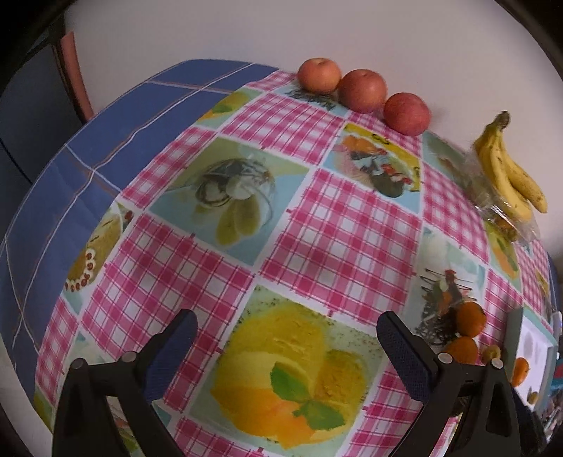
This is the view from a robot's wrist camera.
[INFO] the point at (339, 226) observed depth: 0.185 m.
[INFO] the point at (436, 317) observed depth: 0.159 m.
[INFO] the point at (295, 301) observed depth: 0.155 m.
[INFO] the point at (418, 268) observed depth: 0.177 m.
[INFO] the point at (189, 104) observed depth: 0.252 m.
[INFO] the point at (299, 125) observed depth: 0.236 m.
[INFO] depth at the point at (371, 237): 0.184 m.
